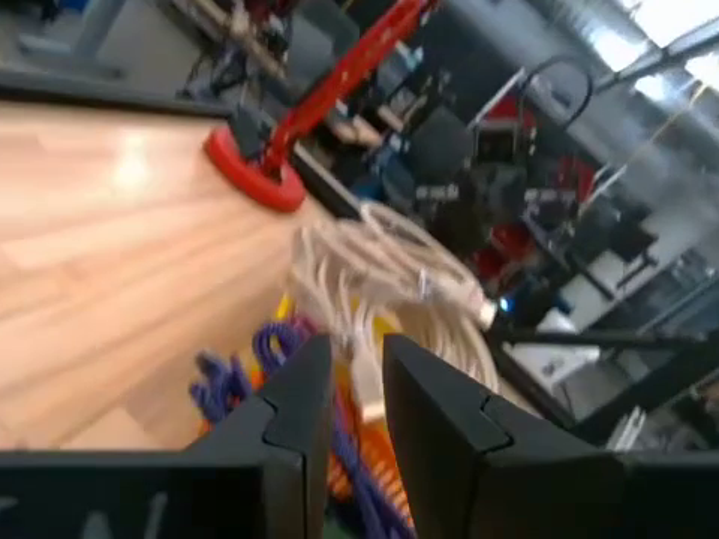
What depth would a depth sensor at the camera report for pixel (622, 349)? Measure in m. Reply in plain English. The camera depth at pixel (622, 349) is 0.725 m.
Nearer to camera: pixel (459, 502), or pixel (74, 294)? Reply in plain English. Of the two, pixel (459, 502) and pixel (74, 294), the one nearest the camera is pixel (459, 502).
How far back from the lens is pixel (337, 259)? Measure in m. Reply in plain English. The camera is separated from pixel (337, 259) by 0.350 m.
Distance of pixel (159, 313) from the lens? Measure in m. Reply in plain English. In camera coordinates, pixel (159, 313) has a depth of 0.318 m.
